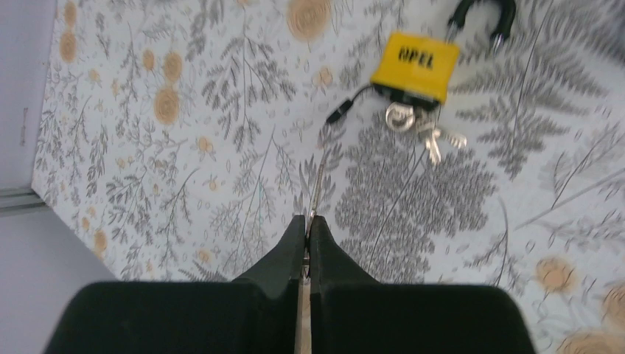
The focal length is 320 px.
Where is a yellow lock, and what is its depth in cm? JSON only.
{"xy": [410, 77], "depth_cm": 19.1}
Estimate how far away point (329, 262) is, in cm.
8.8
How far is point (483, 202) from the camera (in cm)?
20.6
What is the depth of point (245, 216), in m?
0.30
